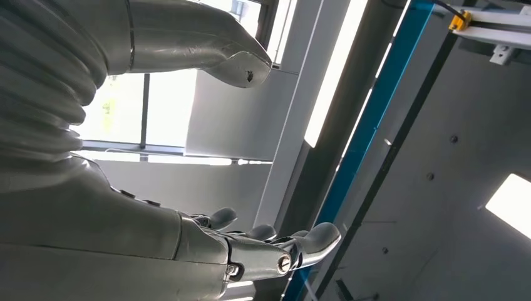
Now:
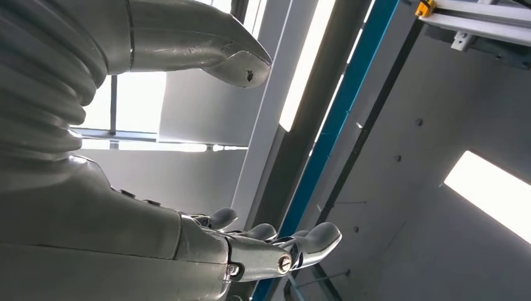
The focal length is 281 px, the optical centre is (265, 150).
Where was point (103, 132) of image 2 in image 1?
[134, 146]
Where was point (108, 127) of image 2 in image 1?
[138, 141]
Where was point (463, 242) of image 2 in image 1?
[507, 273]
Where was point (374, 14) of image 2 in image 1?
[404, 28]
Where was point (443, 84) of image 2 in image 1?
[480, 100]
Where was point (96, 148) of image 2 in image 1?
[126, 161]
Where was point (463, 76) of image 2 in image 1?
[503, 91]
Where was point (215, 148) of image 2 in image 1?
[240, 162]
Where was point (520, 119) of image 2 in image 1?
out of view
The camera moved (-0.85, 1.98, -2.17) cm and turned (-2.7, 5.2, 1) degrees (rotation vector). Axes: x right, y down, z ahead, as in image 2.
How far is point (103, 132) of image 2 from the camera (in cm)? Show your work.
In image 1: (134, 146)
Lens distortion: small
Corrected for the turn = (134, 146) rotated by (2.7, -5.2, -1) degrees = (101, 135)
Parallax in y = 135 - 132 = 3 px, too small to triangulate
Depth ≈ 248.2 cm
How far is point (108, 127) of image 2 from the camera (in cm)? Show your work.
In image 1: (138, 141)
Lens distortion: small
Corrected for the turn = (138, 141) rotated by (2.7, -5.2, -1) degrees = (105, 130)
Parallax in x = 105 - 108 = -3 px, too small to triangulate
Depth ≈ 247.6 cm
